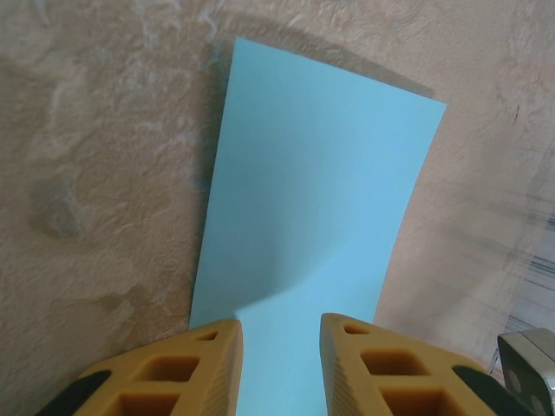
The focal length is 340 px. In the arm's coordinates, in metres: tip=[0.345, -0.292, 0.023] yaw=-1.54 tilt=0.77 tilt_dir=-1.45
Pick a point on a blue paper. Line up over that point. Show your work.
Blue paper: pixel (323, 146)
Going straight down, the gripper lands at: (259, 316)
Gap right in the image ≈ 0.021 m
Gap up in the image ≈ 0.047 m
Image right, in the arm's axes = (cos(yaw), sin(yaw)) = (cos(-1.54), sin(-1.54)) = (0.031, -1.000)
Image up, in the arm's axes = (-sin(yaw), cos(yaw)) = (1.000, 0.031)
Move = gap right × image right + gap up × image up = 0.021 × (0.031, -1.000) + 0.047 × (1.000, 0.031) = (0.048, -0.020) m
Target = tip + move = (0.345, -0.292) + (0.048, -0.020) = (0.393, -0.312) m
Length of the move = √(0.048² + (-0.020)²) = 0.052 m
Already lined up (within 0.02 m)? 0.052 ≥ 0.02, so no
